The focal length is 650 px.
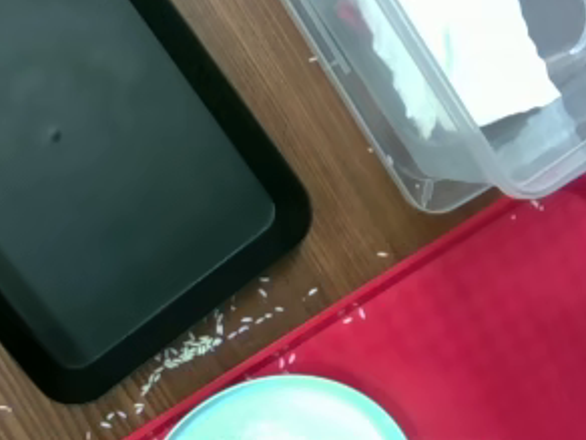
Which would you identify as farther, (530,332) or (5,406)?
(530,332)

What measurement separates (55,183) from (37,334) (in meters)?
0.093

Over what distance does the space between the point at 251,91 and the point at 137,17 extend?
0.268 ft

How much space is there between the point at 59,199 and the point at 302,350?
0.592 ft

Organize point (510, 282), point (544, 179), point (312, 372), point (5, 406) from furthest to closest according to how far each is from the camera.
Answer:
point (510, 282) > point (312, 372) > point (5, 406) > point (544, 179)

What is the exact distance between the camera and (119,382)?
15.24 inches

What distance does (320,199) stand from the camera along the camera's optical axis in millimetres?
423

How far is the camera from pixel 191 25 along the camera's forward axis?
0.393 m

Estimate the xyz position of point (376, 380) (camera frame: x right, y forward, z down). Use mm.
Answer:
(52, 440, 105)

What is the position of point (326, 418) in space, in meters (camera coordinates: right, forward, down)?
(0.020, 0.428, 0.129)

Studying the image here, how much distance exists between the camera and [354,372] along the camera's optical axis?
435 millimetres

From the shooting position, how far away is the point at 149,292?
393mm

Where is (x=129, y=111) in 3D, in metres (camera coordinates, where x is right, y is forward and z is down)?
(-0.098, 0.384, -0.065)

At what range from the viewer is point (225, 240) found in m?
0.405

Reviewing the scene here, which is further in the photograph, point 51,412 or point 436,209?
point 436,209

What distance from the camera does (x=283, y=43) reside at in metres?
0.411

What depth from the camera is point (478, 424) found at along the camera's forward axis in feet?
1.521

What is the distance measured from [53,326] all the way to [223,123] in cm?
16.2

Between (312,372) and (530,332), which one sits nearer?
(312,372)

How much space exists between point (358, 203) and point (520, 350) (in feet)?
0.499

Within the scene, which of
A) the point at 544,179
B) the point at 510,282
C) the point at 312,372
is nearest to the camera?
the point at 544,179

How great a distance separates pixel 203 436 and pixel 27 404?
11.3 cm

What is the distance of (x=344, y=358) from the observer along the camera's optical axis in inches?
17.03
